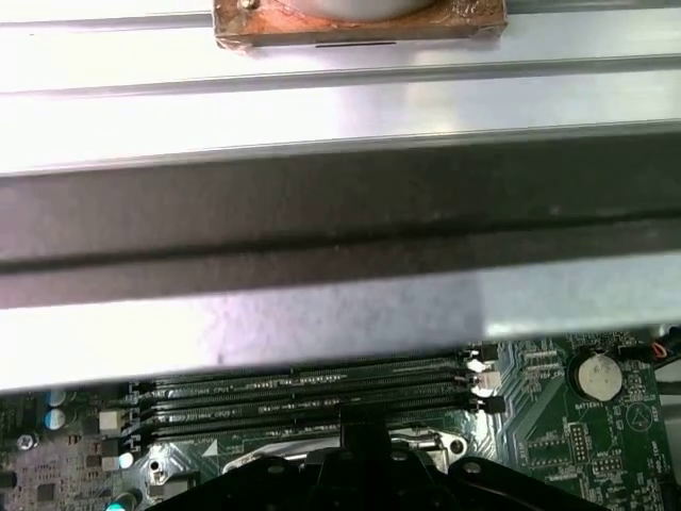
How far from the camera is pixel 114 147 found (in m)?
0.215

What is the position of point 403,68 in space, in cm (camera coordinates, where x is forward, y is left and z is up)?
(23.0, -3.6, 10.5)

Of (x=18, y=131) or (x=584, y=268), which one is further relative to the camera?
(x=18, y=131)

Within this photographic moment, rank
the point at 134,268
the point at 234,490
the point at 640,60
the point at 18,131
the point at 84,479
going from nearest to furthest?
the point at 134,268, the point at 234,490, the point at 84,479, the point at 18,131, the point at 640,60

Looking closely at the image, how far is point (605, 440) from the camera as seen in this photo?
184mm

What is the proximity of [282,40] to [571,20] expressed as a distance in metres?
0.165

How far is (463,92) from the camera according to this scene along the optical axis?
23.1 centimetres

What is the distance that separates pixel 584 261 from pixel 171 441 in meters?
0.178

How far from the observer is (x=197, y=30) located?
0.224 m

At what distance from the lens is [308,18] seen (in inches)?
8.67

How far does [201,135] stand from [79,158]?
0.204ft

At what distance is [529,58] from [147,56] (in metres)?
0.208

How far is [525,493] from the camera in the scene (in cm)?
9.6

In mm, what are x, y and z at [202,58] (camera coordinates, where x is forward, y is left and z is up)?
(223, 72, 107)

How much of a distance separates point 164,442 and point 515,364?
0.153m

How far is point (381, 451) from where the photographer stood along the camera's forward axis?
0.383 feet

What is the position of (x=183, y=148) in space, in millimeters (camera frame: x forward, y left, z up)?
(217, 80, 57)

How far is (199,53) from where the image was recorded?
223mm

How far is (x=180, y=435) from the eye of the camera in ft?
0.567

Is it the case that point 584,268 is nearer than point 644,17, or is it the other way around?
point 584,268

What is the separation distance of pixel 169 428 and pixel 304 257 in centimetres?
16.6

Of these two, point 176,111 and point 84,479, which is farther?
point 176,111

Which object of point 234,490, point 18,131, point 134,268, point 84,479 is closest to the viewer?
point 134,268
